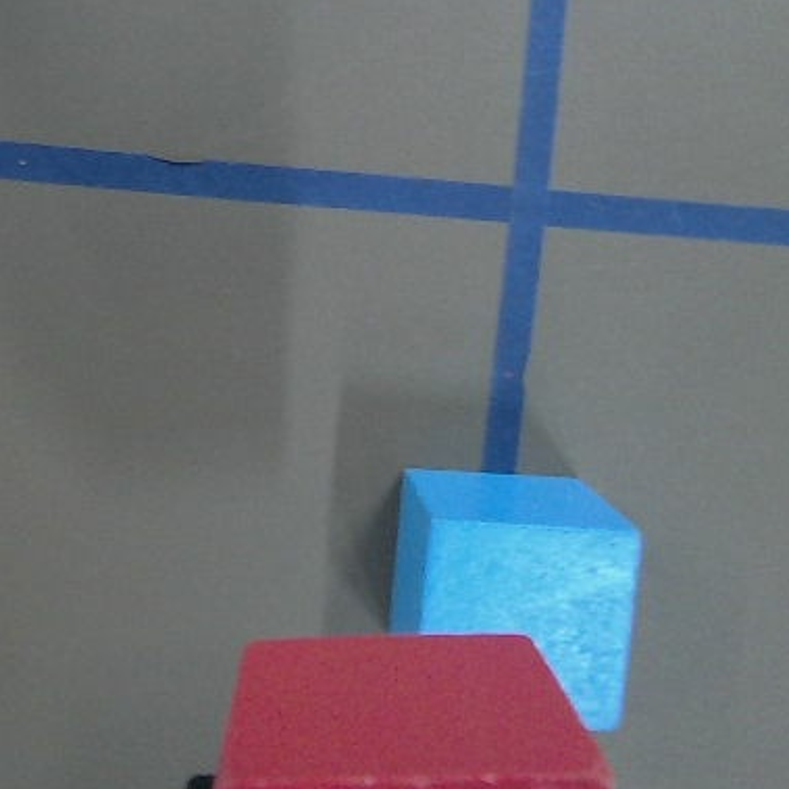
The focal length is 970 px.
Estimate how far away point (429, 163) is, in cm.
26.4
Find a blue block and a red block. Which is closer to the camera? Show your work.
Blue block: pixel (531, 556), depth ≈ 22.3 cm
Red block: pixel (361, 713), depth ≈ 13.7 cm
Depths: 13.7 < 22.3
Answer: red block
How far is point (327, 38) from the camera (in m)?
0.260
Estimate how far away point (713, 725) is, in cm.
28.3
